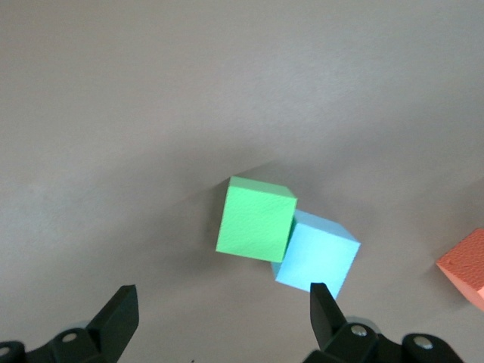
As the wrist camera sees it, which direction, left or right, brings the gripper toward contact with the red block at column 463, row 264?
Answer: right
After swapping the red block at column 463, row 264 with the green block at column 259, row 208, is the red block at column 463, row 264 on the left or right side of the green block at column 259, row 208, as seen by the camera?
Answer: left
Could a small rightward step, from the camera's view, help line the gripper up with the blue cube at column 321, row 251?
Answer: yes
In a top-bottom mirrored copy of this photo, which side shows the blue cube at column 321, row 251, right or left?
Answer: right
